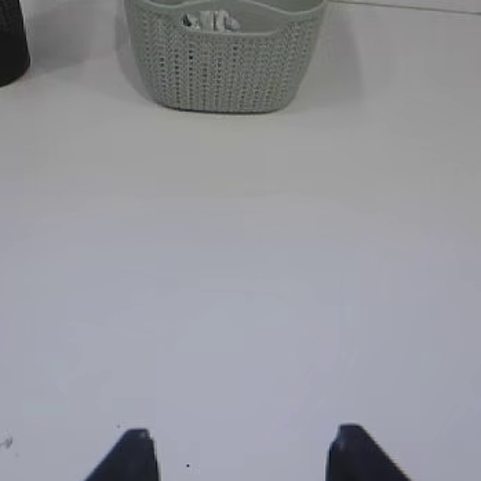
Q: I'm trying to aim at the basket at x=248, y=69 — tell me the sideways and up/down shift. Give it in inches.
A: 1 in to the right / 1 in up.
Q: remaining gripper advance to the basket at x=248, y=69 (inches)?
A: 17 in.
